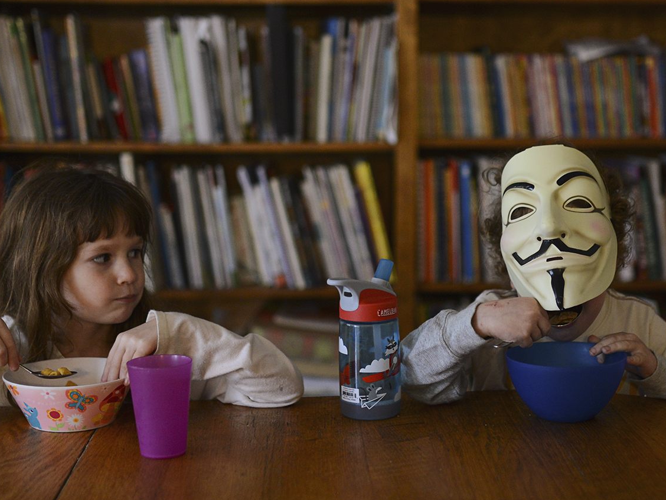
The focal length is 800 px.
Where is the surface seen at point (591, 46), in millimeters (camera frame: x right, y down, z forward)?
(760, -597, 2330)

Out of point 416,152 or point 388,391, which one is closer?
point 388,391

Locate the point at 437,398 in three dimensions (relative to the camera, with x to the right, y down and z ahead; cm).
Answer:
(15, 21, 113)

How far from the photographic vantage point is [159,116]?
2268 millimetres

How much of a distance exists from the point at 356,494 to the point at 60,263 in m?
0.72

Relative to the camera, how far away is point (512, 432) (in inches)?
39.2

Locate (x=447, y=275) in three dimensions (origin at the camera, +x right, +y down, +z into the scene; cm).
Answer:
(34, 7, 233)

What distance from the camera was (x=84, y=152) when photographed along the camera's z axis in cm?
231

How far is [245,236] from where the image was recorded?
232 centimetres

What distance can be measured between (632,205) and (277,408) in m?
1.07

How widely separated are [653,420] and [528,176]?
37 centimetres

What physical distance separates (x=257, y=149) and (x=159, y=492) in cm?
152

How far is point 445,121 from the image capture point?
2316 millimetres

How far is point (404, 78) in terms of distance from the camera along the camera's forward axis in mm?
2213

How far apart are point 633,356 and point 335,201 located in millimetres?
1316

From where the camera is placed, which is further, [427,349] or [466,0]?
[466,0]

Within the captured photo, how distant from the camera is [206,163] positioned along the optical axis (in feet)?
8.15

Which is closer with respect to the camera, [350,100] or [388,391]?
[388,391]

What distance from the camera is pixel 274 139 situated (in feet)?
7.44

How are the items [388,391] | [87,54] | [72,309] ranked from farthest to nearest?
1. [87,54]
2. [72,309]
3. [388,391]

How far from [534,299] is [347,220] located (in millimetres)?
1233

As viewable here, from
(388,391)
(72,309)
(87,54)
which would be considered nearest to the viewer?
(388,391)

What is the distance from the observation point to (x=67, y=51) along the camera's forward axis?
222 centimetres
